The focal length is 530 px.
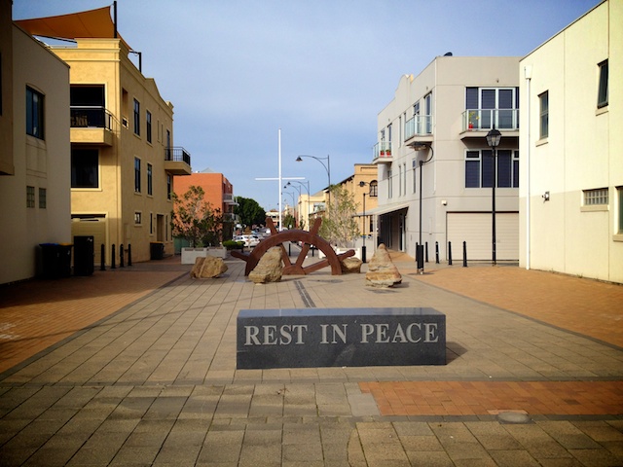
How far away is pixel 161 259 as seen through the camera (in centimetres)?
3148

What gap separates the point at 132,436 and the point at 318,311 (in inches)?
112

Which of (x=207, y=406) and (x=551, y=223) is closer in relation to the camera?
(x=207, y=406)

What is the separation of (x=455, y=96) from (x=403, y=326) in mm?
23897

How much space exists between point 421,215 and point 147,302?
2144 centimetres

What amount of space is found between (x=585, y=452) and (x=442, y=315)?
2574mm

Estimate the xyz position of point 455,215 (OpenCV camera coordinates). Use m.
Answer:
(7.68, -0.96, 28.50)

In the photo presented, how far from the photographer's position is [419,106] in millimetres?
31812

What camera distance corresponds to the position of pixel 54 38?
28.5 m

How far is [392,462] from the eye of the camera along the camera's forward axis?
408 cm

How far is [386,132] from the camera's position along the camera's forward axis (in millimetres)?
41094

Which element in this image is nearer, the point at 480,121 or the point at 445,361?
the point at 445,361

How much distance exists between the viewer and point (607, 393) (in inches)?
223

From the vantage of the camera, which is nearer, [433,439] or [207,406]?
[433,439]

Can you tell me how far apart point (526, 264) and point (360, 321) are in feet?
54.5

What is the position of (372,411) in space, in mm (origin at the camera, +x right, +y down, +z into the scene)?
(588, 1716, 5148)

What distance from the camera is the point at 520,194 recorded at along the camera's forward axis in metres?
21.5

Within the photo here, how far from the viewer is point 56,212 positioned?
1942 cm

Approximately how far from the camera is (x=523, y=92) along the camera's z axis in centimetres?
2094

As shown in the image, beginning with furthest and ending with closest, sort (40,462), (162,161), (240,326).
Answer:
(162,161)
(240,326)
(40,462)

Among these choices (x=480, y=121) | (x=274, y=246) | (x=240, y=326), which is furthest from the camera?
(x=480, y=121)

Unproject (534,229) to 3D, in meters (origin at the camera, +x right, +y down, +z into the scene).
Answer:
(8.62, -0.17, 20.58)

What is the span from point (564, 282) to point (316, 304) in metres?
8.59
